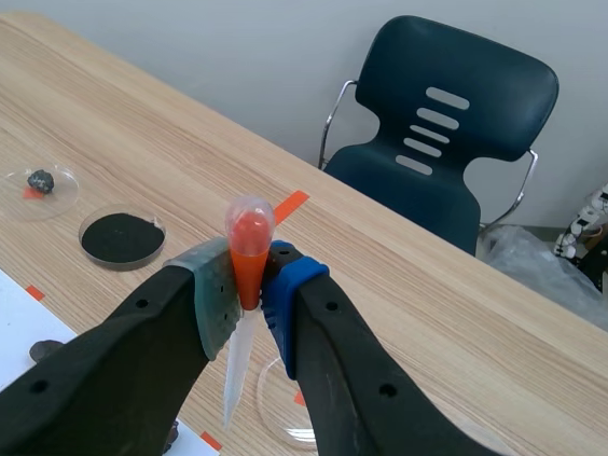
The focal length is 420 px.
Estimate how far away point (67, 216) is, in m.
0.46
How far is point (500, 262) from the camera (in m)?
1.52
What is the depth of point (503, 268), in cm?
149.1
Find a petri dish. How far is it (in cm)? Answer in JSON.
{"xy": [281, 408], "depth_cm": 36.7}
